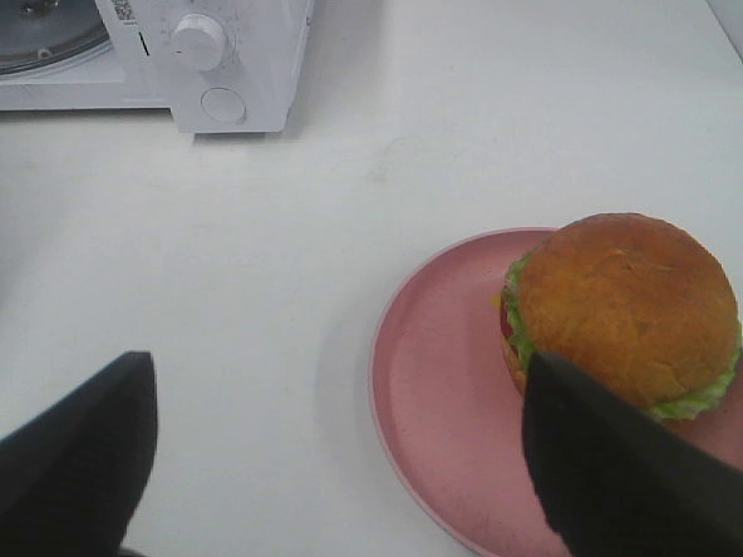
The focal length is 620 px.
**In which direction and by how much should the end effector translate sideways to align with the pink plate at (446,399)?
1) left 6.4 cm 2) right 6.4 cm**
2

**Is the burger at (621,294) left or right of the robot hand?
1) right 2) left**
1

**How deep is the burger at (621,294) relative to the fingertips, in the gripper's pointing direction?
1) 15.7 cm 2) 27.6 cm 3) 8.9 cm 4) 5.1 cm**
1

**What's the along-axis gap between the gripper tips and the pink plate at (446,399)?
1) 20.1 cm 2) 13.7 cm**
1

